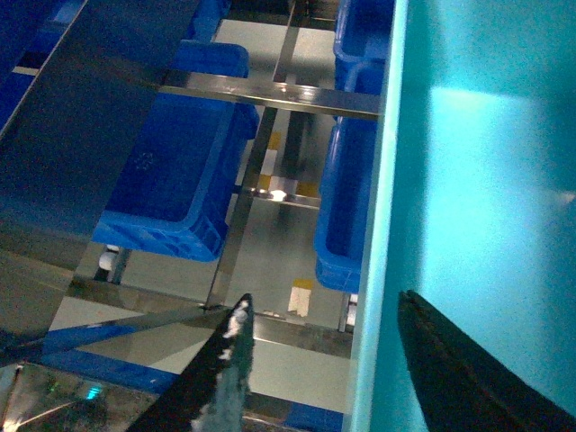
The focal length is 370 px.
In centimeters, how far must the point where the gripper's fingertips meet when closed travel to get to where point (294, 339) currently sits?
47.8

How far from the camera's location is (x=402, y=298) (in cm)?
9.6

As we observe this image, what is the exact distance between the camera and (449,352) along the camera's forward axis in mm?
75

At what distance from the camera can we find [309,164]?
85.8cm

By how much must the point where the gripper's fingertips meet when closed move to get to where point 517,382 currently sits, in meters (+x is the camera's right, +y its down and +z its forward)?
(0.033, 0.007, -0.033)

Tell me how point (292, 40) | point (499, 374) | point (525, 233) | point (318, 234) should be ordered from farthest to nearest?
point (292, 40), point (318, 234), point (525, 233), point (499, 374)

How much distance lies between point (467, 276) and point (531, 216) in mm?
50

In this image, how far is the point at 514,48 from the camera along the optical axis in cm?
20.2

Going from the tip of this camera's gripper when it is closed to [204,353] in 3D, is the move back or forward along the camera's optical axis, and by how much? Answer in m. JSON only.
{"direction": "back", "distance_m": 0.026}

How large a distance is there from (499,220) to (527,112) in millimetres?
78

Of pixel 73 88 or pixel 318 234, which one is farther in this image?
pixel 318 234

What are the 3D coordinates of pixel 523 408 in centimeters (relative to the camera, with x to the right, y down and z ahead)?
(3.9, 3.2, 6.2)

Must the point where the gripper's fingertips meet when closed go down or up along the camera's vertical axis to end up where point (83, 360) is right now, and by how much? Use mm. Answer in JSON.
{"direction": "down", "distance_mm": 52}

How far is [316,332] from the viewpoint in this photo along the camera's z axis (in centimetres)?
55.8

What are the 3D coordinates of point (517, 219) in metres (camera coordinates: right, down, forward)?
(0.121, -0.002, 0.196)

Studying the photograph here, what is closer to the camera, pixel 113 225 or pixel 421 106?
pixel 421 106

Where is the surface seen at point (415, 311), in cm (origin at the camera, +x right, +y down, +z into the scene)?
(3.0, 2.2, 9.0)

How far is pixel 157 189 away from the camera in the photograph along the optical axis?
0.630 metres

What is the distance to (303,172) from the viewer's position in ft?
2.795

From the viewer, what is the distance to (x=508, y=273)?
0.611ft

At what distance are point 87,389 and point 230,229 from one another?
422mm

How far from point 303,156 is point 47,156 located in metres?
0.691

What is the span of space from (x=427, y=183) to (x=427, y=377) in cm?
14.2

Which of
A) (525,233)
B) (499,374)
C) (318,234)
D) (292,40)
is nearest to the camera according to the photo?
(499,374)

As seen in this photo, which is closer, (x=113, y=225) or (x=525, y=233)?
(x=525, y=233)

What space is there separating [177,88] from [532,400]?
30.4 cm

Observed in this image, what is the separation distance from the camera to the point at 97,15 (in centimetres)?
22.2
